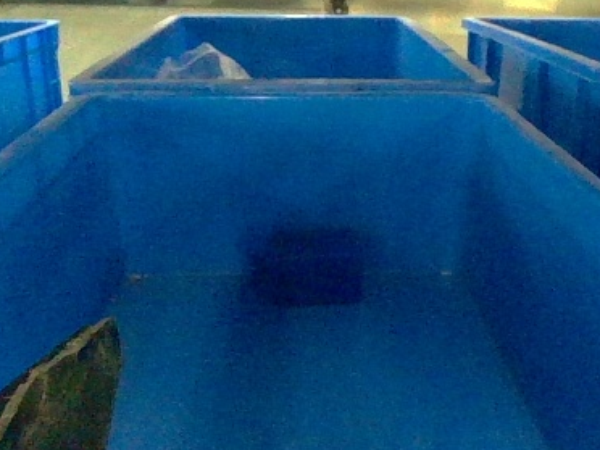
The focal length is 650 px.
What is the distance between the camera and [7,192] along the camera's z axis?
1.136 ft

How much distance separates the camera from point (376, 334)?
1.549 ft

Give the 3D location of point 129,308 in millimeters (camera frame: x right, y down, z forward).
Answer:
(-130, 64, 510)

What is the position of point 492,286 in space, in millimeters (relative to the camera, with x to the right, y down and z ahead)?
(137, 44, 460)

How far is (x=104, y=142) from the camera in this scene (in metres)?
0.504

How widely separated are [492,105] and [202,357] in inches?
10.86

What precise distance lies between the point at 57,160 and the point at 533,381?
1.058 feet

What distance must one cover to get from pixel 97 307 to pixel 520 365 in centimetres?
30.0

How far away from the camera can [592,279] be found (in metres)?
0.310

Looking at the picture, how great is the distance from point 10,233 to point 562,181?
0.962 feet

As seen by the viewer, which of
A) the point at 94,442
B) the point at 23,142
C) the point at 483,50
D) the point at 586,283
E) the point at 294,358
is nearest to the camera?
the point at 94,442

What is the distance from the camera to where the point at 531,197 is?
1.268 ft

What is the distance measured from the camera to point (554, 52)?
61.6 cm

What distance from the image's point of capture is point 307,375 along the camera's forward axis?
439 mm

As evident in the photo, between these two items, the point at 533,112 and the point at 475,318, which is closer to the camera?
the point at 475,318

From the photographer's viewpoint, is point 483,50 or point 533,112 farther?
point 483,50

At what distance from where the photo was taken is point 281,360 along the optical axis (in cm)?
45.4

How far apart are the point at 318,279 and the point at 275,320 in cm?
4.4

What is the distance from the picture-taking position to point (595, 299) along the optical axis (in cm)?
30.6

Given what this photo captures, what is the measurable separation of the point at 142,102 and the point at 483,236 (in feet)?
0.901

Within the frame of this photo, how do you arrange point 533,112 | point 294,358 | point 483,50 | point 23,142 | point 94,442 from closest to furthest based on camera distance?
point 94,442
point 23,142
point 294,358
point 533,112
point 483,50

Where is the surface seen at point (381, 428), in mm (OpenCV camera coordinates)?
(49, 122, 394)

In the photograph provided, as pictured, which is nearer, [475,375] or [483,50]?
[475,375]
